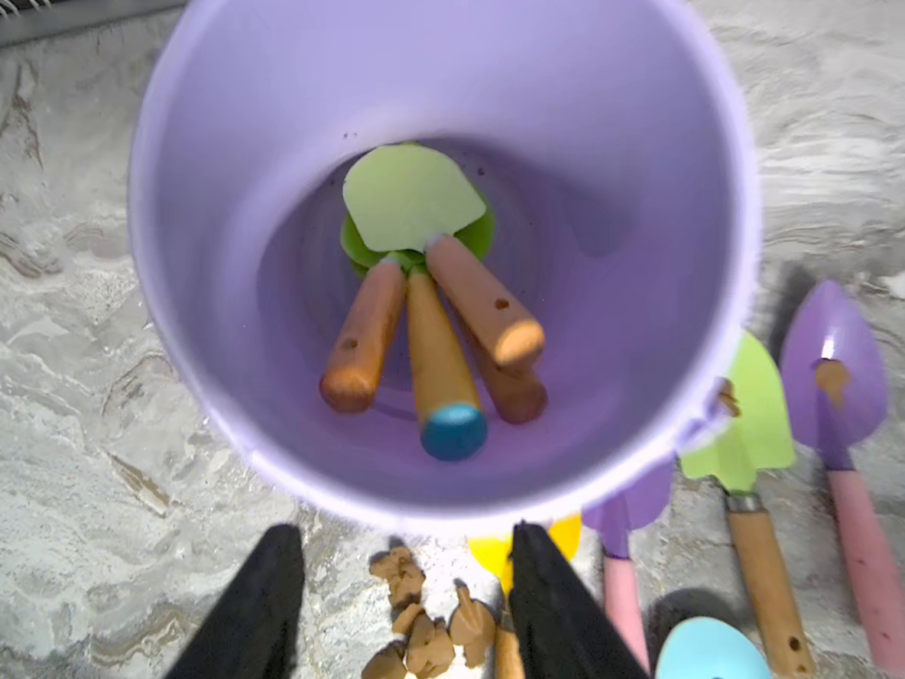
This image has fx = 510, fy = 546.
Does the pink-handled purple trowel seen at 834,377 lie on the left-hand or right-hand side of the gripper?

right

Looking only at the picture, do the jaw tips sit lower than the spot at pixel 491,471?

yes

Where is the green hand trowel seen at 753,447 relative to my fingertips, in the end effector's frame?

right 21.9 centimeters; down 15.7 centimeters; forward 18.3 centimeters

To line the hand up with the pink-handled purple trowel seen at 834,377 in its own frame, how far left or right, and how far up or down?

right 27.9 centimeters; down 12.5 centimeters

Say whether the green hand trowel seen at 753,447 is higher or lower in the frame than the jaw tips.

higher

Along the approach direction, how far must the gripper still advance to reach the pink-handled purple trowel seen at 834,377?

20.9 centimeters

